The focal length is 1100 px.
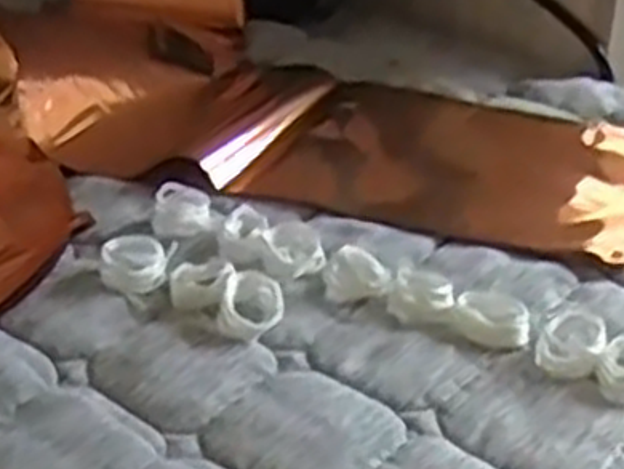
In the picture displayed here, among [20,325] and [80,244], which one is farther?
[80,244]

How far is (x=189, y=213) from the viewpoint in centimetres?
52.9

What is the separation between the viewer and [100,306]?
0.488 metres

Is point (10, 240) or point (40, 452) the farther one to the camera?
point (10, 240)

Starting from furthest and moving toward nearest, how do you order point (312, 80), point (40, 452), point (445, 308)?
point (312, 80), point (445, 308), point (40, 452)

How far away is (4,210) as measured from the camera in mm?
563

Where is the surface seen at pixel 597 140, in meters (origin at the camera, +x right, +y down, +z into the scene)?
(0.153, -0.050, 0.612)

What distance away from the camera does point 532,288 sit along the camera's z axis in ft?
1.657

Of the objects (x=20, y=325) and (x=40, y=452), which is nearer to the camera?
(x=40, y=452)

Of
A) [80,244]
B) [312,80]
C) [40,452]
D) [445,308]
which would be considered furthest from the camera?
[312,80]

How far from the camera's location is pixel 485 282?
0.506 m

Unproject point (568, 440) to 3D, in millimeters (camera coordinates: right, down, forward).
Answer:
(97, 78, 421)

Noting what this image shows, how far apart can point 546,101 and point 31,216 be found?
0.292m

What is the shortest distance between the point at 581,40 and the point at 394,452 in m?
0.340

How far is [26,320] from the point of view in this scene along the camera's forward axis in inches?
18.94

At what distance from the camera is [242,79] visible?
2.191ft

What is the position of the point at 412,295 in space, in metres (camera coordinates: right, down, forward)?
(0.043, 0.027, 0.484)

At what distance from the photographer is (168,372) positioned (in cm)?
45.1

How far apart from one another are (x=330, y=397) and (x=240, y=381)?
3.9cm

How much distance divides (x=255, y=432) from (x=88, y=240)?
15.9cm

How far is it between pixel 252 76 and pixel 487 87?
0.138 metres

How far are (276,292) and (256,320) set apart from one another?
0.050 feet

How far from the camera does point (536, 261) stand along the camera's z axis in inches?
20.33
